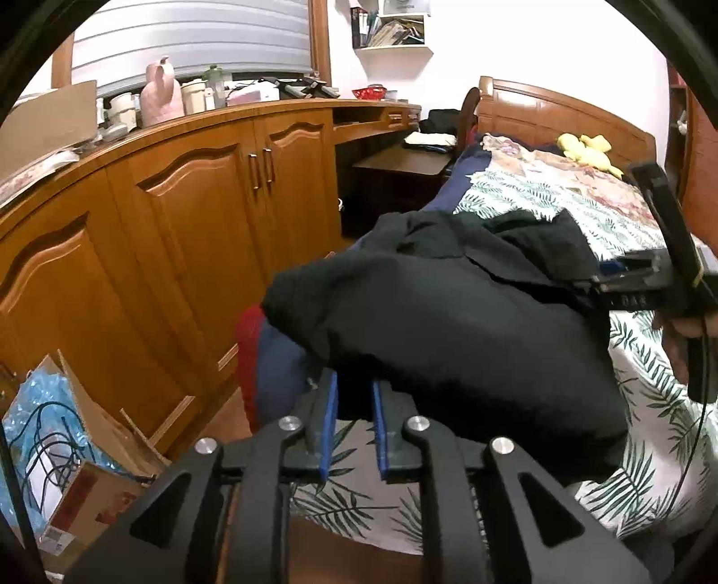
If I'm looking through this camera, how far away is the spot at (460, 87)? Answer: 144.8 cm
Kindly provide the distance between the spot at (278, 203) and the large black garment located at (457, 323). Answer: 75.6 cm
